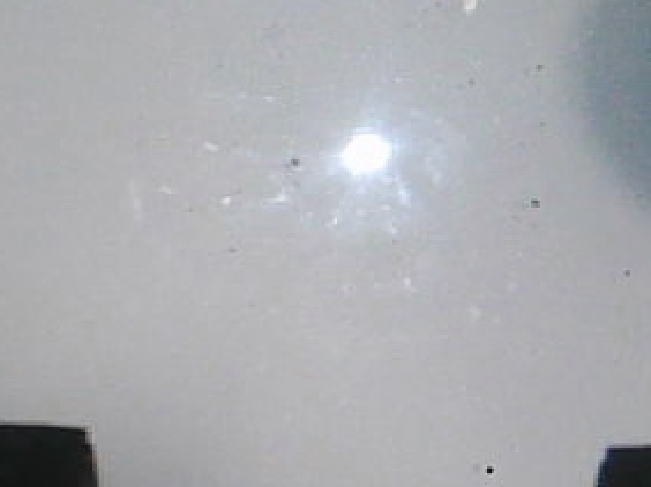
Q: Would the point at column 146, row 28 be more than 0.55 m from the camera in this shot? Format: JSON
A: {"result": false}
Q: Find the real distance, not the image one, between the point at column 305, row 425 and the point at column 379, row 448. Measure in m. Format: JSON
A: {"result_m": 0.022}
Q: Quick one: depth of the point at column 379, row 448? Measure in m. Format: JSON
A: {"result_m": 0.319}
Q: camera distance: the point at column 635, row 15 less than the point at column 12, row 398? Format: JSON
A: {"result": false}
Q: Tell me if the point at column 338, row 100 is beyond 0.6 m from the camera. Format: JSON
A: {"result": false}
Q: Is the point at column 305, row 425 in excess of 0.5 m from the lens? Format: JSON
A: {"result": false}
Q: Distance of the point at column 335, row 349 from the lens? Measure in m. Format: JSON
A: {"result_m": 0.333}
